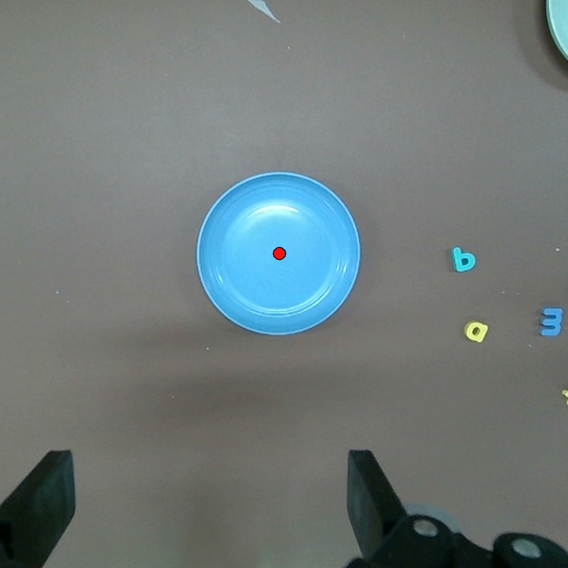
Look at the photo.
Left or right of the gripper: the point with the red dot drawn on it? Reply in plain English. The point with the red dot drawn on it lies to the gripper's right.
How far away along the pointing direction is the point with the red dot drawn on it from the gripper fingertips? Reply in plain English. The fingertips would come level with the point with the red dot drawn on it after a forward move of 17 in.
